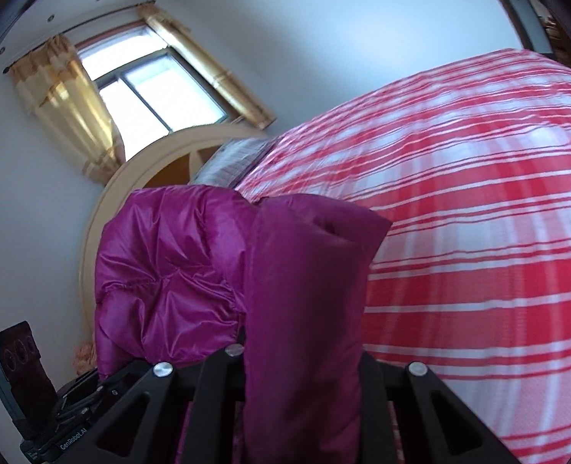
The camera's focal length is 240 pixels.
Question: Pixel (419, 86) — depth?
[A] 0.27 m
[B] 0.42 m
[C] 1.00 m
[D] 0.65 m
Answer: [D]

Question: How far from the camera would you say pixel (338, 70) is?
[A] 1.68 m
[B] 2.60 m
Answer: [A]

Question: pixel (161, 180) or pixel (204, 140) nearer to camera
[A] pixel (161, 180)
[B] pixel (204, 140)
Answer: [A]

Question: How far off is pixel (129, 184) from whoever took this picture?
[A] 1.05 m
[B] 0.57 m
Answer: [A]

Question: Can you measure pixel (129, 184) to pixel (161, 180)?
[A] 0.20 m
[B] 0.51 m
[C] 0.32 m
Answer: [A]

